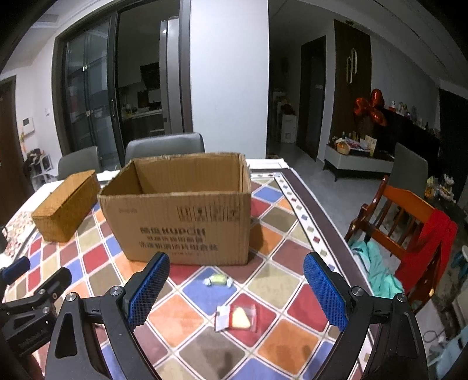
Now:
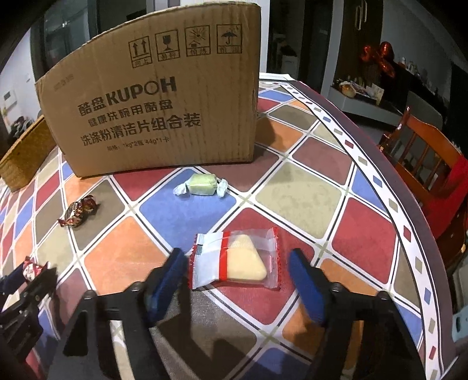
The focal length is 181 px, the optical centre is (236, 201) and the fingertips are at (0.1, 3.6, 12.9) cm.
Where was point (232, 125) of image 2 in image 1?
[235, 250]
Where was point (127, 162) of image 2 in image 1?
[171, 260]
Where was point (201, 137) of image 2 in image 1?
[218, 254]
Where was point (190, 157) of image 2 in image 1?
[210, 262]
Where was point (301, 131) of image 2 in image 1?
[282, 234]
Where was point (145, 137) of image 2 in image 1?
[185, 251]
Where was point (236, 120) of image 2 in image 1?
[237, 248]
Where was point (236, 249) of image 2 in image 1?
[236, 314]
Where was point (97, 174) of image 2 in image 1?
[145, 261]
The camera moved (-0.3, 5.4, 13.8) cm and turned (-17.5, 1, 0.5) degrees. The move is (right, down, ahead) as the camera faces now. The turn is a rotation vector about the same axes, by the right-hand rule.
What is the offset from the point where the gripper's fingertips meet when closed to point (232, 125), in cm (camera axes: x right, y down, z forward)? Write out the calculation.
Match in image 1: (235, 250)
Lens distortion: too large to triangulate
Estimated depth ≈ 14.1 cm
Right of the camera ≈ -0.3 cm
Down from the camera ≈ -6.3 cm
From the fingertips = (right, down, depth) − fingertips = (-0.3, -6.3, 14.1) − (0.1, 3.6, 12.9) = (-0.4, -9.9, 1.2) cm
Between the fingers? no
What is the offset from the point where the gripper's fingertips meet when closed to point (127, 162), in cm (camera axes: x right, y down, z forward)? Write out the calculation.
Match in image 1: (171, 260)
Lens distortion: too large to triangulate
Estimated depth ≈ 16.2 cm
Right of the camera ≈ -11.4 cm
Down from the camera ≈ -4.0 cm
From the fingertips = (right, down, depth) − fingertips = (-11.4, -4.0, 16.2) − (0.1, 3.6, 12.9) = (-11.5, -7.6, 3.3) cm
Between the fingers? no
